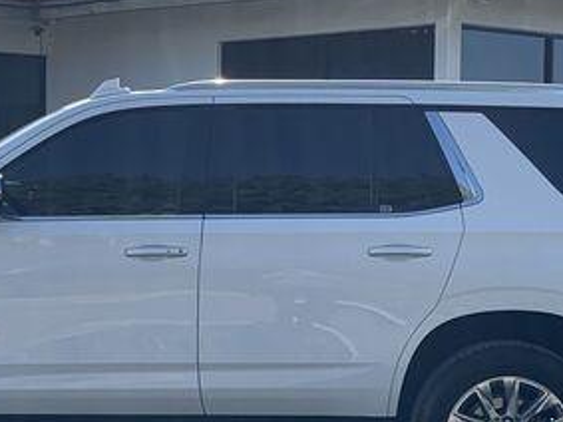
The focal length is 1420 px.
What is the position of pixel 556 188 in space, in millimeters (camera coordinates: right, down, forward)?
(1286, -104, 6789)

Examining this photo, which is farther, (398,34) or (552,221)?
(398,34)

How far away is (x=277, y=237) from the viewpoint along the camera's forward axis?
21.7ft

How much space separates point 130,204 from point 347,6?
10992 mm

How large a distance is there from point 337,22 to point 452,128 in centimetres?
1074

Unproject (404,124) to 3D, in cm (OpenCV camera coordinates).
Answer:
(59, -41, 694)

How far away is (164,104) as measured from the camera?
6.97 m

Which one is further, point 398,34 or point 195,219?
point 398,34

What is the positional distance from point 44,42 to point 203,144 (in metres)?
14.1

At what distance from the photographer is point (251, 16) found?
716 inches

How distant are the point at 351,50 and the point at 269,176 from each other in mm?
10818

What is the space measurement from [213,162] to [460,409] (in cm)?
165

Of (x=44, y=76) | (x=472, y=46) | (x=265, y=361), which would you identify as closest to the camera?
(x=265, y=361)

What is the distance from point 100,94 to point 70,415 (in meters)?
1.61

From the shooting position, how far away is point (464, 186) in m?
6.78

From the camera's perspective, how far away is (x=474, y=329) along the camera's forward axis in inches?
264

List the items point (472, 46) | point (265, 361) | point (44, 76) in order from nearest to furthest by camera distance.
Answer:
point (265, 361)
point (472, 46)
point (44, 76)

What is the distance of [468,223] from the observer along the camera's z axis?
6676 mm

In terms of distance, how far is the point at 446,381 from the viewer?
6570mm

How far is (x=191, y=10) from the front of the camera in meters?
18.7

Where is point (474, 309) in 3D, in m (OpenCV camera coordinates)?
(0.89, 0.46, 6.61)

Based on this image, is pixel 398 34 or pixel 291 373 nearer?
pixel 291 373

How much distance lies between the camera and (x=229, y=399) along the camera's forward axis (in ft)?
21.6
